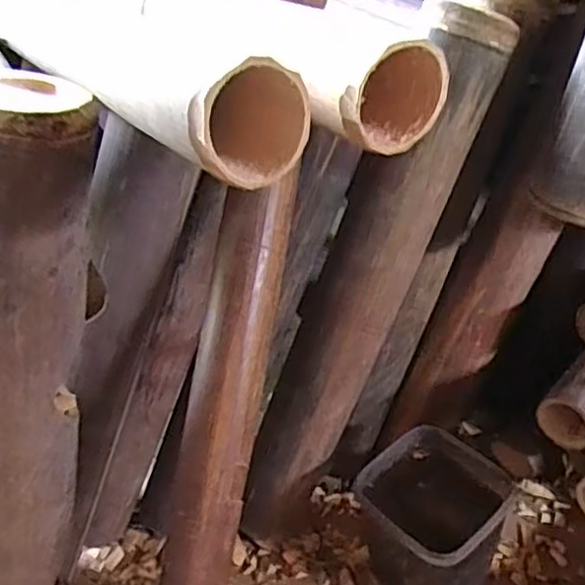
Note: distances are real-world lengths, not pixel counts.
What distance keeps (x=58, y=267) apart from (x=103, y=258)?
12.3cm

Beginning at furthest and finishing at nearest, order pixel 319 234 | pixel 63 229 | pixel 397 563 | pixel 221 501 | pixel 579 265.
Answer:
pixel 579 265 > pixel 397 563 > pixel 319 234 > pixel 221 501 > pixel 63 229

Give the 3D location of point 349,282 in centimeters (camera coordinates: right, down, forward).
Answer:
(4.7, -0.8, 55.5)

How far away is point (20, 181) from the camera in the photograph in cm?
31.8

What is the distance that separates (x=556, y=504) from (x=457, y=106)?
17.69 inches

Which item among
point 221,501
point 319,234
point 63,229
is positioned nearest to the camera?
point 63,229

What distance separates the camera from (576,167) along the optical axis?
48.0cm

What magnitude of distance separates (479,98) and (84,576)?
1.828ft

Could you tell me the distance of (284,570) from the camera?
2.132 feet

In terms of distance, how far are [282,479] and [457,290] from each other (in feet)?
0.81

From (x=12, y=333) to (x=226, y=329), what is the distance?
0.14 m

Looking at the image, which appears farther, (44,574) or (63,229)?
(44,574)

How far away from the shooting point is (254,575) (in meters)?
0.65

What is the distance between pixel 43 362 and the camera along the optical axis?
0.38 metres

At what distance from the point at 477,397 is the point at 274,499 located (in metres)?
0.29

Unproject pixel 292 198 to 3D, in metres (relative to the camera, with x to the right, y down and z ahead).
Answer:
(0.000, -0.065, 0.461)

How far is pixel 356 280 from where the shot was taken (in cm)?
55.2

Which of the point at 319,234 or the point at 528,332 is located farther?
the point at 528,332

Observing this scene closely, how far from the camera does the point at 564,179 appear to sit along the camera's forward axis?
0.49 metres

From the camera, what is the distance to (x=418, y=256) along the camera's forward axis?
0.56 metres

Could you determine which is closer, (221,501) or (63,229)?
(63,229)

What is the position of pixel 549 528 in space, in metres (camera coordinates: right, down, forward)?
(0.265, 0.242, 0.689)

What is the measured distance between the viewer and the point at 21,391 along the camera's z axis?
0.38 meters
